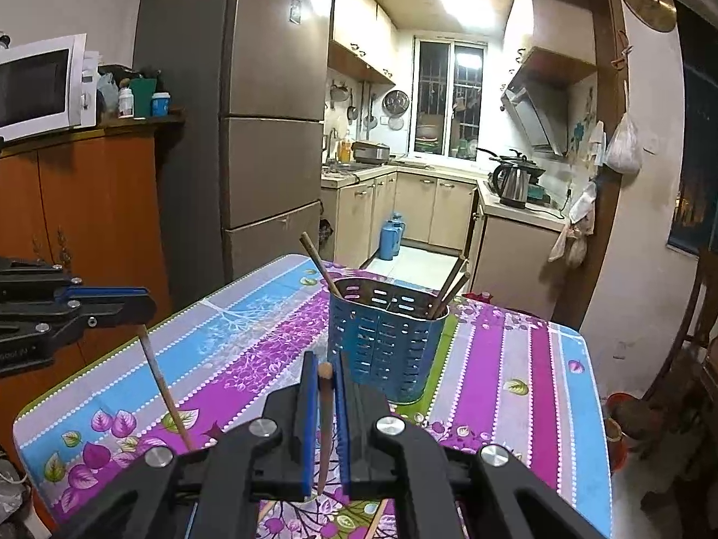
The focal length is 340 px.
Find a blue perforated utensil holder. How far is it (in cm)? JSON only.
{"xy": [378, 323], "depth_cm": 39.6}
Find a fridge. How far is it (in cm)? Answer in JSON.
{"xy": [235, 39], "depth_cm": 75.8}
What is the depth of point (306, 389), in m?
0.098
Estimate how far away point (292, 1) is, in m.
0.875
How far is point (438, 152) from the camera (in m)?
3.288
